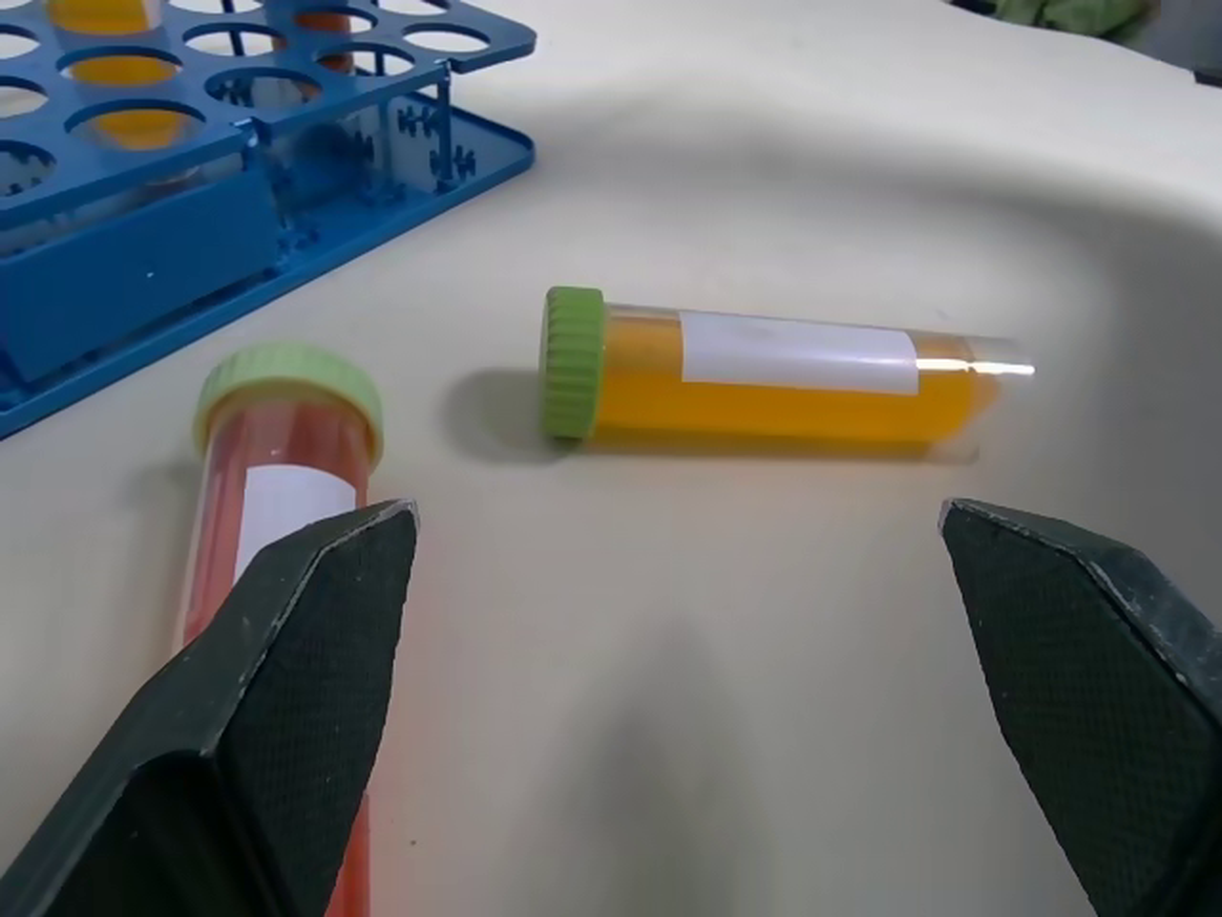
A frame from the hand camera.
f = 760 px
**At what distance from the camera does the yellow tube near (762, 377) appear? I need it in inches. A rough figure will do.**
7 inches.

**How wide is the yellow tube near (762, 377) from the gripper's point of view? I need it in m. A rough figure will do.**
0.03 meters.

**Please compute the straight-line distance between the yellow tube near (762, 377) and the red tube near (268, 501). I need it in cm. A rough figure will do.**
10 centimeters.

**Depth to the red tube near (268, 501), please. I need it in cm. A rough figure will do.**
12 centimeters.

